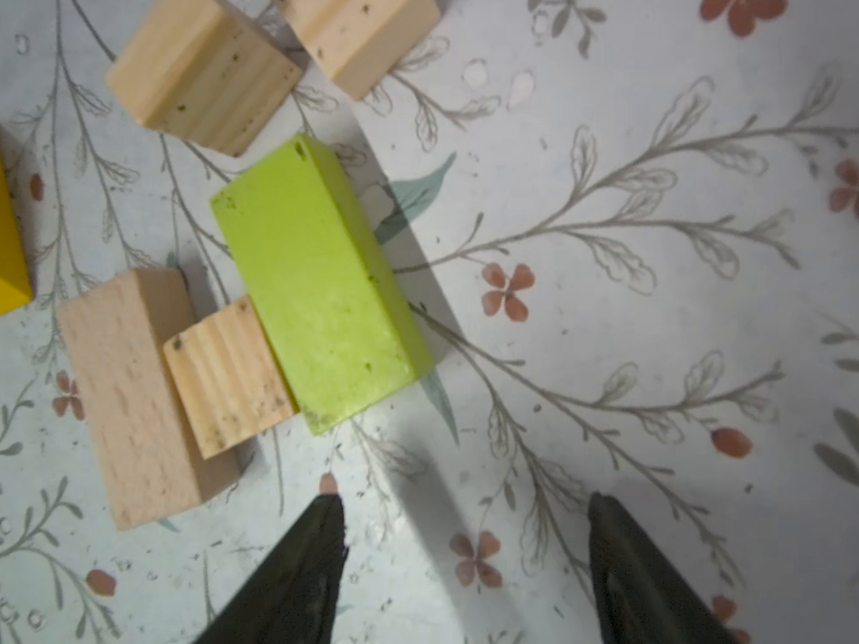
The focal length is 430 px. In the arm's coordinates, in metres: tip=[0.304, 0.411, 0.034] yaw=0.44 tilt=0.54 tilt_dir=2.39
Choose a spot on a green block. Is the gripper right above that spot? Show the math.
Green block: pixel (320, 288)
Going straight down, the gripper lands at: (473, 494)
Gap right in the picture ≈ -0.033 m
Gap up in the picture ≈ 0.048 m
Picture right, in the arm's axes = (cos(yaw), sin(yaw)) = (cos(0.44), sin(0.44)) = (0.905, 0.426)
Picture up, in the arm's axes = (-sin(yaw), cos(yaw)) = (-0.426, 0.905)
Move = gap right × picture right + gap up × picture up = -0.033 × (0.905, 0.426) + 0.048 × (-0.426, 0.905) = (-0.050, 0.029) m
Target = tip + move = (0.304, 0.411) + (-0.050, 0.029) = (0.254, 0.440) m
Length of the move = √((-0.050)² + 0.029²) = 0.058 m
Lined up (within 0.02 m)? 0.058 ≥ 0.02, so no
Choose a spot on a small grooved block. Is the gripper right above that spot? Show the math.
Small grooved block: pixel (227, 374)
Going straight down, the gripper lands at: (473, 494)
Gap right in the picture ≈ -0.059 m
Gap up in the picture ≈ 0.028 m
Picture right, in the arm's axes = (cos(yaw), sin(yaw)) = (cos(0.44), sin(0.44)) = (0.905, 0.426)
Picture up, in the arm's axes = (-sin(yaw), cos(yaw)) = (-0.426, 0.905)
Move = gap right × picture right + gap up × picture up = -0.059 × (0.905, 0.426) + 0.028 × (-0.426, 0.905) = (-0.065, 0.000) m
Target = tip + move = (0.304, 0.411) + (-0.065, 0.000) = (0.239, 0.411) m
Length of the move = √((-0.065)² + 0.000²) = 0.065 m
Lined up (within 0.02 m)? 0.065 ≥ 0.02, so no
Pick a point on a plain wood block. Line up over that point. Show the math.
Plain wood block: pixel (134, 402)
Going straight down, the gripper lands at: (473, 494)
Gap right in the picture ≈ -0.088 m
Gap up in the picture ≈ 0.020 m
Picture right, in the arm's axes = (cos(yaw), sin(yaw)) = (cos(0.44), sin(0.44)) = (0.905, 0.426)
Picture up, in the arm's axes = (-sin(yaw), cos(yaw)) = (-0.426, 0.905)
Move = gap right × picture right + gap up × picture up = -0.088 × (0.905, 0.426) + 0.020 × (-0.426, 0.905) = (-0.088, -0.019) m
Target = tip + move = (0.304, 0.411) + (-0.088, -0.019) = (0.216, 0.392) m
Length of the move = √((-0.088)² + (-0.019)²) = 0.090 m
Lined up already (within 0.02 m)? 0.090 ≥ 0.02, so no
